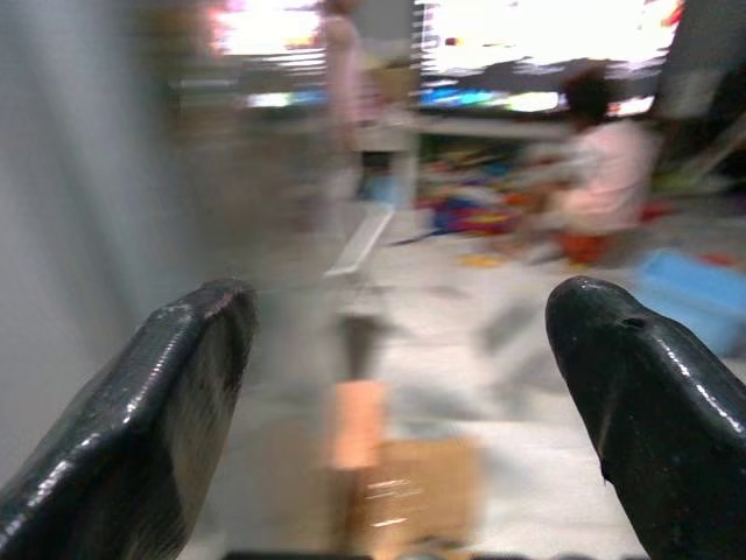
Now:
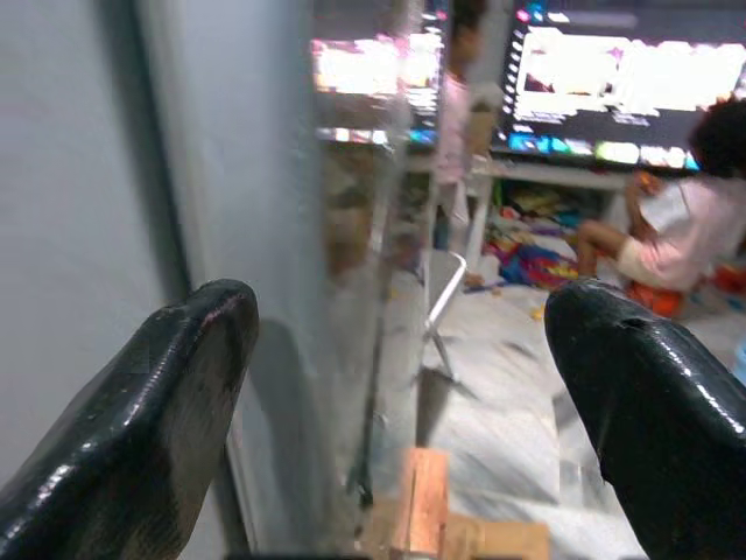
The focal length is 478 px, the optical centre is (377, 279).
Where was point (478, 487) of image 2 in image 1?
[417, 414]
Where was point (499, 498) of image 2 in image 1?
[436, 421]
